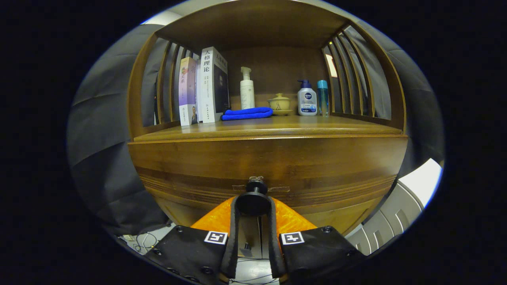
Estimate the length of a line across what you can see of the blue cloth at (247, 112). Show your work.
True size ≈ 13.6 cm
Opposite edges: (222, 115), (272, 111)
Size in the image = sqrt((272 - 222)^2 + (115 - 111)^2) = 50 px
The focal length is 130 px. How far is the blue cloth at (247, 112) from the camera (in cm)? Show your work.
Depth = focal length * true size / size in the image = 130 * 13.6 / 50 = 35.4 cm
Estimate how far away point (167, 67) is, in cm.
24.3
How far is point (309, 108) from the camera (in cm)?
37.5
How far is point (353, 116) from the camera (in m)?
0.293
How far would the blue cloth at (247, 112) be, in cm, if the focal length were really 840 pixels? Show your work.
Depth = focal length * true size / size in the image = 840 * 13.6 / 50 = 228.5 cm
